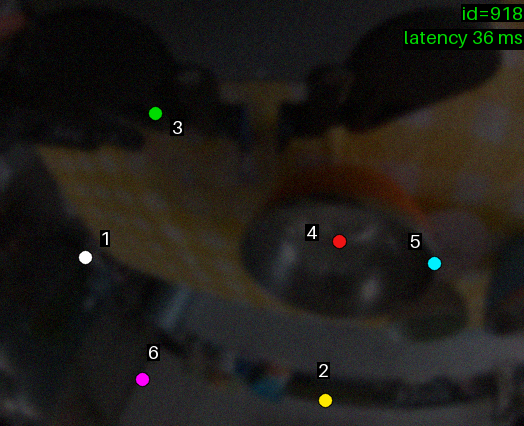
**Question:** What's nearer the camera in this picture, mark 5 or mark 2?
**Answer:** Mark 5.

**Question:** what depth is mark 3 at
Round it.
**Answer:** 0.08m.

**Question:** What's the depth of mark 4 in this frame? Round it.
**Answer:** 0.18m.

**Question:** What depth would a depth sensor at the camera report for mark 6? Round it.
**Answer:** 1.34m.

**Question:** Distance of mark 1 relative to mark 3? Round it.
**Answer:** 2.32m.

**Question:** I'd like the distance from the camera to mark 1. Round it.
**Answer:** 1.74m.

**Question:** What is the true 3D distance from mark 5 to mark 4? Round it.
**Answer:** 0.08m.

